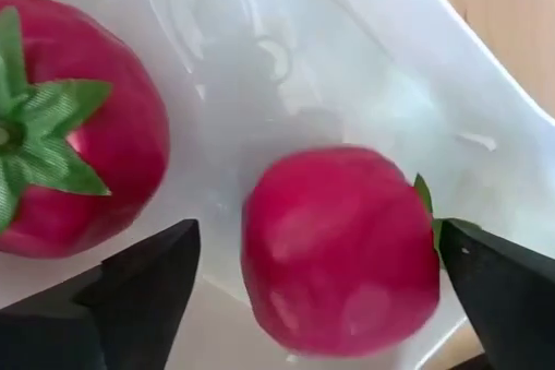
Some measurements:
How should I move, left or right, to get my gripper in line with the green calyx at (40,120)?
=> left
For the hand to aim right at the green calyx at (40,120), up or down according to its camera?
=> up
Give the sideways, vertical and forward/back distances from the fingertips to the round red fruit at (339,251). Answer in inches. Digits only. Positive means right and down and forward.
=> (0.1, 0.0, -0.3)
